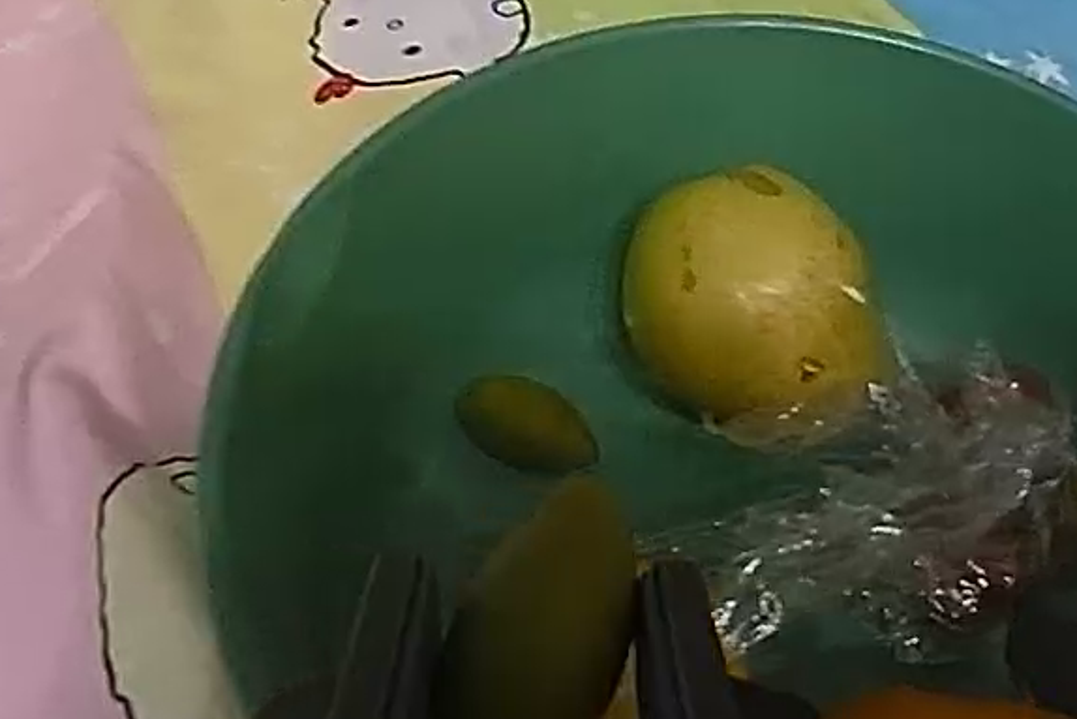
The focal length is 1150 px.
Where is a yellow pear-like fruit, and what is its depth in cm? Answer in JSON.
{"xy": [745, 293], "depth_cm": 22.6}
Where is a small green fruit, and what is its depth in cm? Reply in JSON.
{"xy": [524, 419], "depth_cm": 24.5}
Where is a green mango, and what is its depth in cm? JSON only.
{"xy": [548, 612], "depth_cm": 11.3}
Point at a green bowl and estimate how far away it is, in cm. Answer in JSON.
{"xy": [342, 284], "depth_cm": 20.8}
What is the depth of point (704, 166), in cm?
24.9
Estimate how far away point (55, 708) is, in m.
0.205
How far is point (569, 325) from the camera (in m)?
0.261
